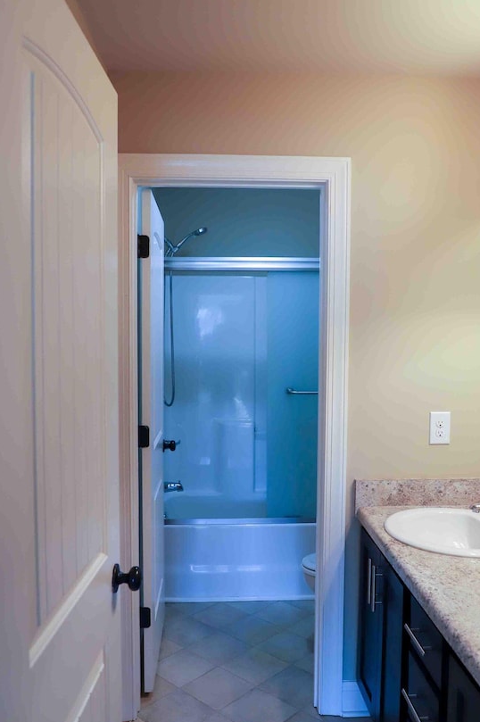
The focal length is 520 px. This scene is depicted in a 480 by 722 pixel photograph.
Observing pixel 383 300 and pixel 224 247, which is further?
pixel 224 247

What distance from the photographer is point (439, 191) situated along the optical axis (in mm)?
2007

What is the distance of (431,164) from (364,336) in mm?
715

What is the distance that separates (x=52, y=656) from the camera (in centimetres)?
86

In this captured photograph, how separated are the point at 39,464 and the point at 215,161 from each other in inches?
58.2

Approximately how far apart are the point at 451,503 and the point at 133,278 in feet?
5.03

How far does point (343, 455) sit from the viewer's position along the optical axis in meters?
2.02

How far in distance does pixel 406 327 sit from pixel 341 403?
395 mm

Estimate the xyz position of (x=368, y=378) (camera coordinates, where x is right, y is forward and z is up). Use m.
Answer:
(0.51, 2.03, -0.07)

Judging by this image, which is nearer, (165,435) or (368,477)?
(368,477)

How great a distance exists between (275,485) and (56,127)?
115 inches

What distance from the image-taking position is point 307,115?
199cm

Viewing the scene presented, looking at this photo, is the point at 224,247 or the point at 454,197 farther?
the point at 224,247

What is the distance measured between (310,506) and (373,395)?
1623 millimetres

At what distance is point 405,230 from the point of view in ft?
6.59

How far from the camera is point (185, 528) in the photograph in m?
2.96

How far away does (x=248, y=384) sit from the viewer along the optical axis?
11.9 feet

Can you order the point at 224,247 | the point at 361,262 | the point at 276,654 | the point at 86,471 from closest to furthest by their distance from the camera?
the point at 86,471
the point at 361,262
the point at 276,654
the point at 224,247

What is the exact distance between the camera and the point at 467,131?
6.55ft

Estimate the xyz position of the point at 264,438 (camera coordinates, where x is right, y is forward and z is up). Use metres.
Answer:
(0.17, 3.61, -0.54)

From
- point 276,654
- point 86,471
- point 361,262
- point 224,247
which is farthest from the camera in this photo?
point 224,247

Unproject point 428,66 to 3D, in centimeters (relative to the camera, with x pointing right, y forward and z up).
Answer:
(70, 191, 109)

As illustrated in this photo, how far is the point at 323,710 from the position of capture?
206cm
